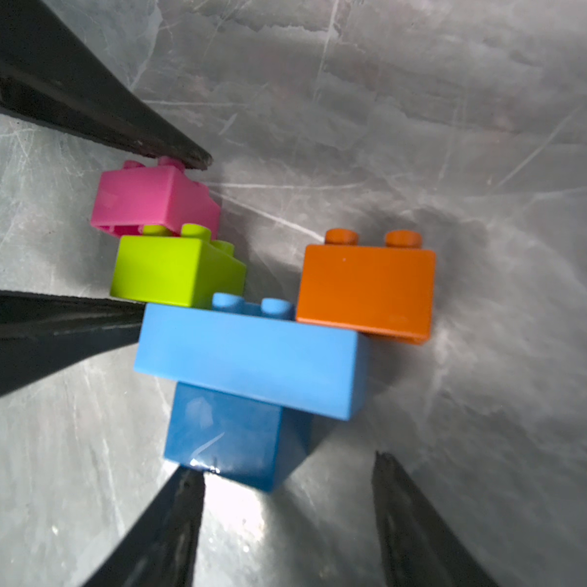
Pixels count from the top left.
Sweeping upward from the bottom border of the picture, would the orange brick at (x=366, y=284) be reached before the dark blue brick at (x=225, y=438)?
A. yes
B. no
B
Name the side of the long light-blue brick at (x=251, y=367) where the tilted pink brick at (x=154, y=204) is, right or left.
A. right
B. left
B
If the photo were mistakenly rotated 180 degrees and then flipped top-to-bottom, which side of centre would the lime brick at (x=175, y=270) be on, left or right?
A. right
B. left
A
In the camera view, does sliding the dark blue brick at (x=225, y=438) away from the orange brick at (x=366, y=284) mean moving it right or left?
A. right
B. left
B
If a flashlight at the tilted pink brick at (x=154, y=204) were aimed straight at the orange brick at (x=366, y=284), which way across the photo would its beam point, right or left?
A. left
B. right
B
